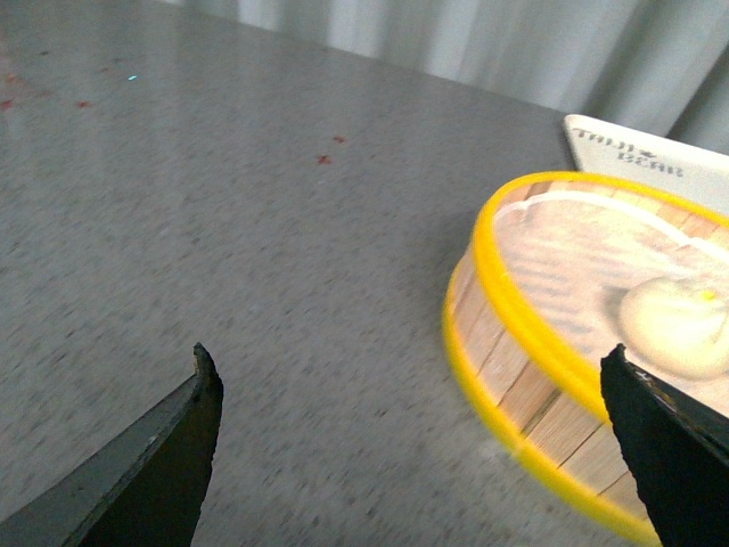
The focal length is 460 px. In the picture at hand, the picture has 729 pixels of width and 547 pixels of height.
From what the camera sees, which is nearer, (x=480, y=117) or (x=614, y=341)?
(x=614, y=341)

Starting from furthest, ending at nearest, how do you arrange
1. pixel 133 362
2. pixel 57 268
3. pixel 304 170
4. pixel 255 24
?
pixel 255 24, pixel 304 170, pixel 57 268, pixel 133 362

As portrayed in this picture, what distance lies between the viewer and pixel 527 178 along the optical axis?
0.286 m

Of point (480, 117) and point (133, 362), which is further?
point (480, 117)

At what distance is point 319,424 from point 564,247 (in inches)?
8.08

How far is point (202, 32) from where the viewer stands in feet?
1.966

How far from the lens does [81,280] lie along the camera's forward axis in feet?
0.769

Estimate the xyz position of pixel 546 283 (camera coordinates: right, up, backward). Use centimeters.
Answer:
(10.8, -0.2, -27.0)

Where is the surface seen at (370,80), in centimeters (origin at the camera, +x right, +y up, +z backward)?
(0.8, 26.0, -59.0)

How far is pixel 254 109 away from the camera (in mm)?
441

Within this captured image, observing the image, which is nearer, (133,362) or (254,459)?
(254,459)

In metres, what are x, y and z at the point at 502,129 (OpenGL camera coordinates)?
(0.169, 0.185, -0.554)

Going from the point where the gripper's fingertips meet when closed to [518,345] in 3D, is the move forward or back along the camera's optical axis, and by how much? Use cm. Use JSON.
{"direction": "forward", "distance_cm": 8.8}

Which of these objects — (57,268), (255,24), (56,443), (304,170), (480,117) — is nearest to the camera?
(56,443)

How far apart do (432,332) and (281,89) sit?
14.20 inches

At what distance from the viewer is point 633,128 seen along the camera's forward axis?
63.2 cm

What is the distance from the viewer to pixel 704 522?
2.87 inches

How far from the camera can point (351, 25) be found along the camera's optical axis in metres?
0.634

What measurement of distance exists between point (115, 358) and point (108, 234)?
0.095 metres

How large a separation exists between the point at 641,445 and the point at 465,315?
14.8 centimetres

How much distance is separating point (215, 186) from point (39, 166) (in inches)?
4.49

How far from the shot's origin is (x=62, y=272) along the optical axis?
0.236 meters

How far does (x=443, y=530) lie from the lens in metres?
0.178

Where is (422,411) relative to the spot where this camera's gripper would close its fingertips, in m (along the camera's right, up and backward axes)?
(0.019, -0.042, -0.116)

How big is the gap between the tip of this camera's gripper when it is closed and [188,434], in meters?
0.046

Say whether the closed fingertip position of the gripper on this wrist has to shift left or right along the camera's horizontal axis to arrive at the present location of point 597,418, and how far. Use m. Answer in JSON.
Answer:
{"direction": "right", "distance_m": 0.079}

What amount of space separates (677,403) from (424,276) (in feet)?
0.715
